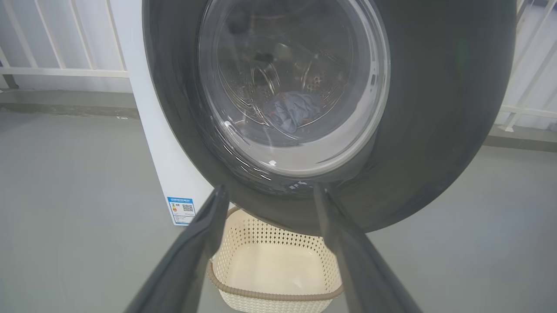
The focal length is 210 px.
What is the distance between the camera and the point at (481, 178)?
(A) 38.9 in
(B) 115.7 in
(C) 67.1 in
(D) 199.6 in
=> (A) 38.9 in
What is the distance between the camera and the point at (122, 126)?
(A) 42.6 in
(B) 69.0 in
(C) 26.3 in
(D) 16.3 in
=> (A) 42.6 in
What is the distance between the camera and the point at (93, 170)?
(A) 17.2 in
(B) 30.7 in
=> (B) 30.7 in
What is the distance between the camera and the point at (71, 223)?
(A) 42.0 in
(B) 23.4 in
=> (B) 23.4 in
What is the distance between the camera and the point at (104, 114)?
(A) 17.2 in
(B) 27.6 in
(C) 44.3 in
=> (C) 44.3 in
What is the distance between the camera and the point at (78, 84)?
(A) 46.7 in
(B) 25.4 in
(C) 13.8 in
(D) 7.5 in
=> (A) 46.7 in
